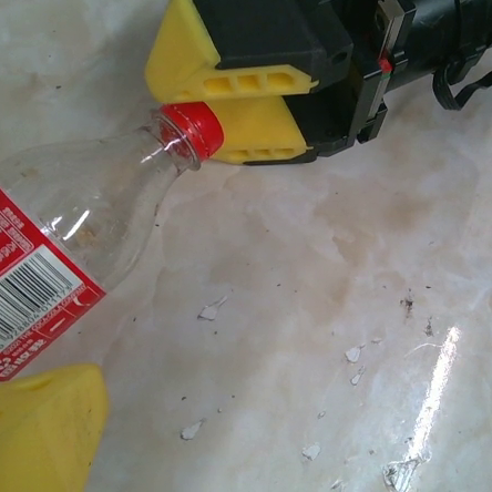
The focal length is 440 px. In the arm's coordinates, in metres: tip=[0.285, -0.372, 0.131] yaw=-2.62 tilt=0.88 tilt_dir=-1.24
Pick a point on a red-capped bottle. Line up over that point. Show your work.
Red-capped bottle: at (51, 228)
Spot straight below the gripper: (245, 402)
Error right in the picture ~ -0.074 m
Error up in the picture ~ 0.050 m
Picture right, in the arm's axes = (cos(yaw), sin(yaw)) = (cos(-2.62), sin(-2.62)) = (-0.867, -0.498)
Picture up, in the arm's axes = (-sin(yaw), cos(yaw)) = (0.498, -0.867)
Move = error right * picture right + error up * picture up = -0.074 * (-0.867, -0.498) + 0.050 * (0.498, -0.867) = (0.089, -0.006) m
New position = tip + move = (0.285, -0.372) + (0.089, -0.006) = (0.374, -0.378) m
Distance to move = sqrt(0.089**2 + (-0.006)**2) = 0.089 m
Lined up already (within 0.02 m)? 0.089 >= 0.02, so no
